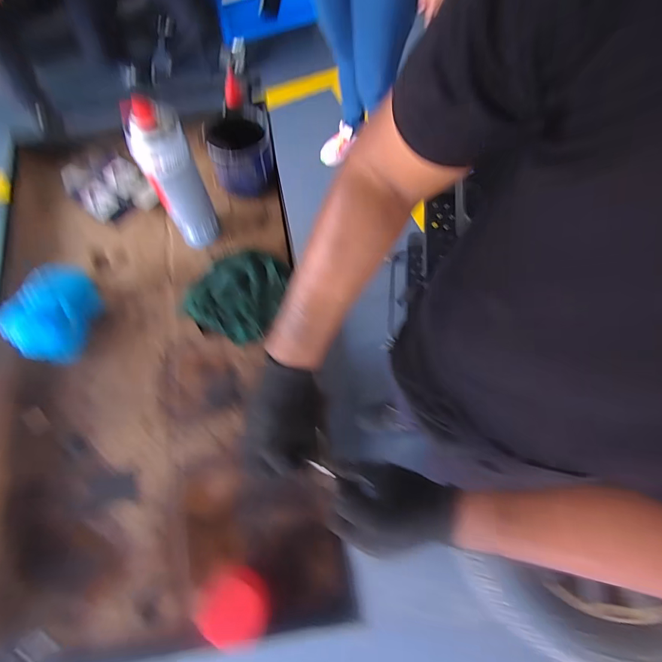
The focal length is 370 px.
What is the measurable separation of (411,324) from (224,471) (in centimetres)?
33.6

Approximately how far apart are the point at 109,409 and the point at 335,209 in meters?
0.42

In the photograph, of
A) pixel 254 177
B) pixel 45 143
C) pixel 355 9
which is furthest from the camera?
pixel 355 9

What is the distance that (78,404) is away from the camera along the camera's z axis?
1.672 feet

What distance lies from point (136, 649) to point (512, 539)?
16.82 inches

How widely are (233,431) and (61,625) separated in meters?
0.28

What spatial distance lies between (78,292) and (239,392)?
0.29 m

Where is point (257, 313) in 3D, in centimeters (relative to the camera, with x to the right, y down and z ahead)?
(-11.2, -2.7, 55.6)

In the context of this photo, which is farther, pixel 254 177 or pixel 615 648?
pixel 615 648

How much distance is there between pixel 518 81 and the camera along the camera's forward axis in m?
0.21

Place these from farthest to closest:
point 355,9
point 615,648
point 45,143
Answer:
point 355,9, point 615,648, point 45,143

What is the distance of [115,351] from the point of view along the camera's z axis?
21.06 inches

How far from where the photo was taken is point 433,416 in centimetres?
55.9

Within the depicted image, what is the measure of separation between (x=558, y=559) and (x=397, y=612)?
1.05m

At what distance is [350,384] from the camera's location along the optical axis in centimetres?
132.3

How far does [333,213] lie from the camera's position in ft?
1.12

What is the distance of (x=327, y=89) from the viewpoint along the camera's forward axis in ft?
6.20

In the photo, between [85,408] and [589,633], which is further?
[589,633]

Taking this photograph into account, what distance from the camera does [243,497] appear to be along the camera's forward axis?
1.573ft

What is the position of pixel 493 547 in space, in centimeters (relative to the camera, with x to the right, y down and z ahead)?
(16.1, 21.5, 37.3)

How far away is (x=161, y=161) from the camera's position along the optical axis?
0.44m

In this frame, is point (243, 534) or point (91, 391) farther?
point (91, 391)

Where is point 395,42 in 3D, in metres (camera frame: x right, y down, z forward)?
(0.192, -0.865, 1.109)
